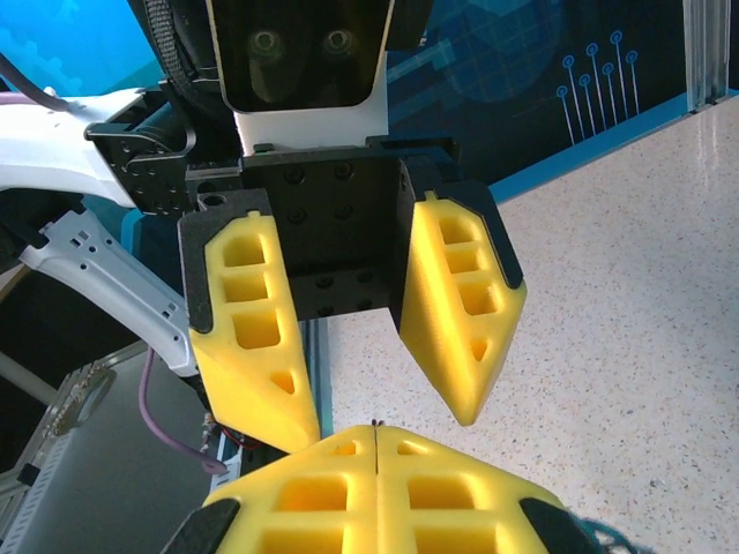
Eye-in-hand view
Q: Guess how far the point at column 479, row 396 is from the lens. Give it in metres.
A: 0.113
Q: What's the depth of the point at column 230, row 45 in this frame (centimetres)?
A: 11.4
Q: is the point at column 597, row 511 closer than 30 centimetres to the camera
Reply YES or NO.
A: NO
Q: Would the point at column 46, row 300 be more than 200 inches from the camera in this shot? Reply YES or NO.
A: NO
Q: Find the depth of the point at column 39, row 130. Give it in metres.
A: 0.283
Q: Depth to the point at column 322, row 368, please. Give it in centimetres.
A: 62.2
